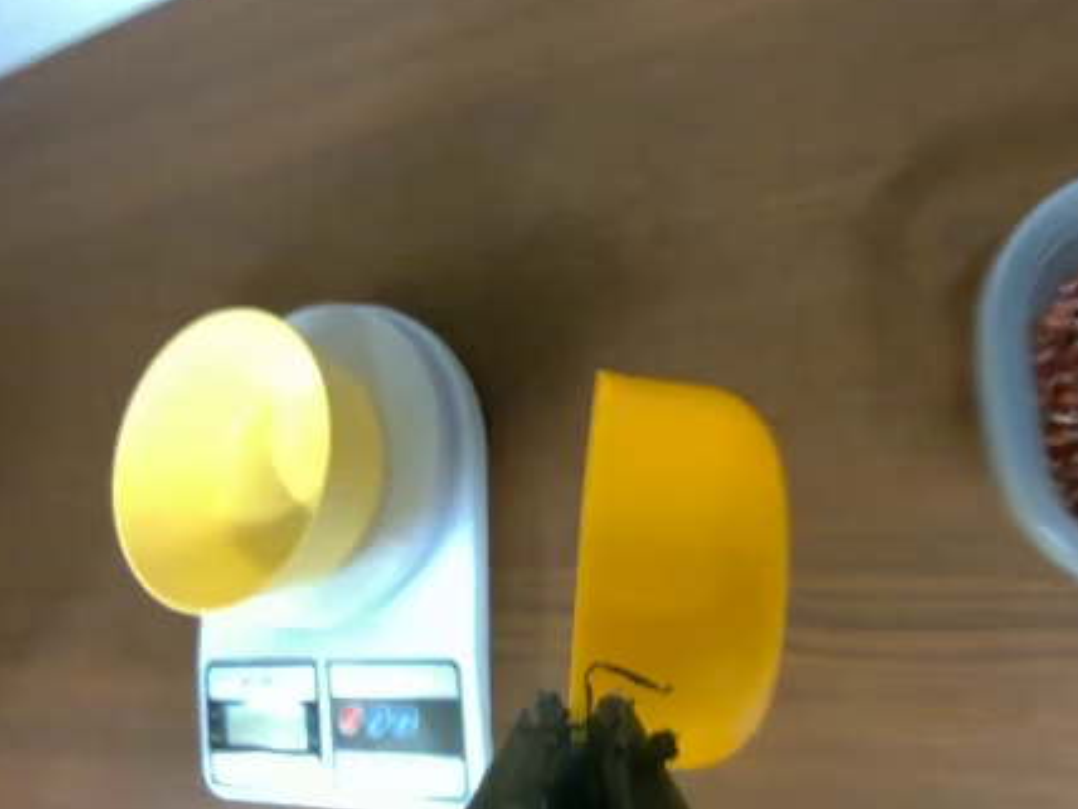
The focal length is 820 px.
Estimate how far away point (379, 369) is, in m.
0.350
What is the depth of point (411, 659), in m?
0.336
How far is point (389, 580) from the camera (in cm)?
33.4
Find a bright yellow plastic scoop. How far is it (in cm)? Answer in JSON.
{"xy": [686, 520], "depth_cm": 11.0}
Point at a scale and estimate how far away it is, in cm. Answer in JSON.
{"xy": [338, 661], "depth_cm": 35.2}
